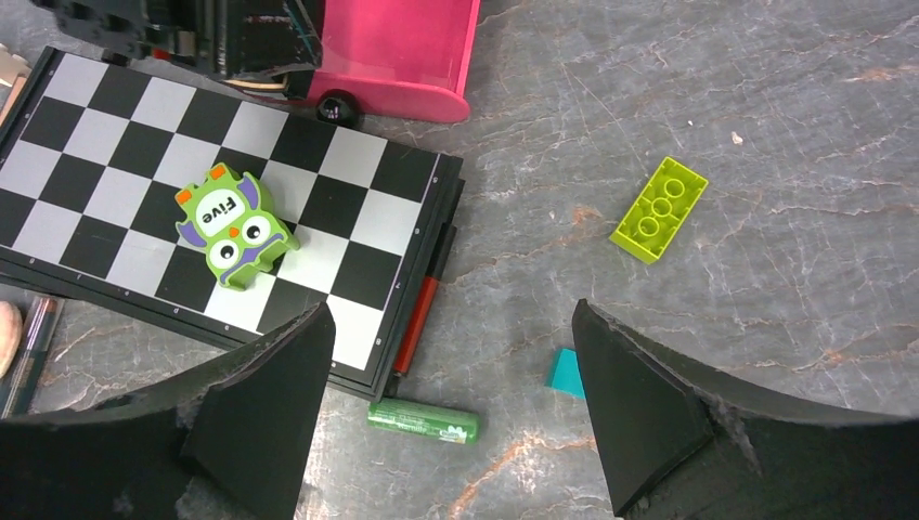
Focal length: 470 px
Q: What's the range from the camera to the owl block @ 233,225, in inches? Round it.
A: 11 in
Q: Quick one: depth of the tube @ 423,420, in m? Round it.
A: 0.28 m
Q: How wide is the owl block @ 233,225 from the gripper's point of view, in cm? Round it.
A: 5 cm
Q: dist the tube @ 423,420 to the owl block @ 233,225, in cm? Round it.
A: 16 cm
